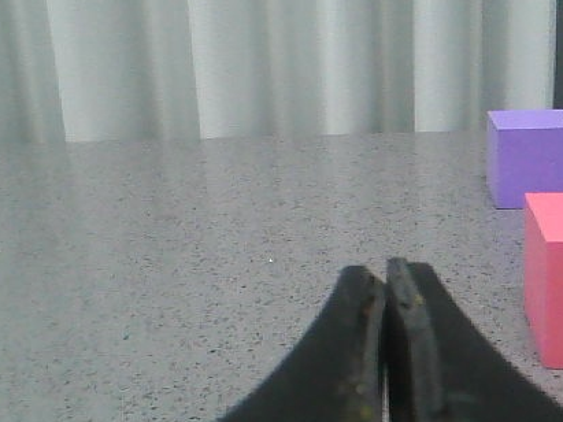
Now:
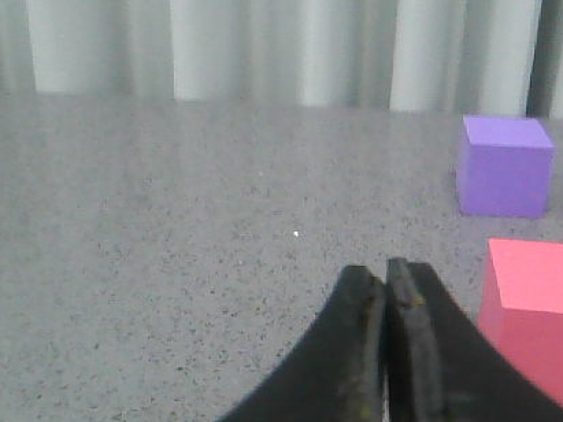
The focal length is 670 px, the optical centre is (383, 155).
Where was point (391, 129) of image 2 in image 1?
[417, 147]
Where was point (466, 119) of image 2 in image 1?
[491, 113]
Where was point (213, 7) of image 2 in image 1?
[233, 46]
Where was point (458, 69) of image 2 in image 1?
[480, 87]
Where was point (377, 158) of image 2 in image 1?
[405, 170]
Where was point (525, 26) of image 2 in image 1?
[543, 37]
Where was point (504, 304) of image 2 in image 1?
[548, 239]
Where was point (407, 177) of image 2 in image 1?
[437, 182]
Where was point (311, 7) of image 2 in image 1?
[329, 36]
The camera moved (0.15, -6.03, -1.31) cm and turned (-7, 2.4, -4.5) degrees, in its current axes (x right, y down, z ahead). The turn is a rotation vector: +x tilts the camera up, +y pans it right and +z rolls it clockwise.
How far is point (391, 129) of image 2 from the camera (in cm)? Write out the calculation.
Same point in image 1: (417, 147)
Lens distortion: small
Without the rotation = (417, 147) rotated by (7, -2.4, 4.5) degrees = (393, 66)
Shift in y = 66 − 129 = -63 px
Pixels from centre = 66 − 155 = -89 px
Depth = (focal length × move down − pixels from centre × move ahead) / shift = (670 × (-6.03) − (-89) × (-1.31)) / (-63) = (-4040.1 − 116.59) / (-63) = -4156.69 / (-63) = 66.0 cm
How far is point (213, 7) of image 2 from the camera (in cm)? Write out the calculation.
Same point in image 1: (233, 46)
Lens distortion: small
Without the rotation = (233, 46) rotated by (7, -2.4, 4.5) degrees = (211, -55)
Shift in y = -55 − 7 = -62 px
Pixels from centre = -55 − 155 = -210 px
Depth = (focal length × move down − pixels from centre × move ahead) / shift = (670 × (-6.03) − (-210) × (-1.31)) / (-62) = (-4040.1 − 275.1) / (-62) = -4315.2 / (-62) = 69.6 cm
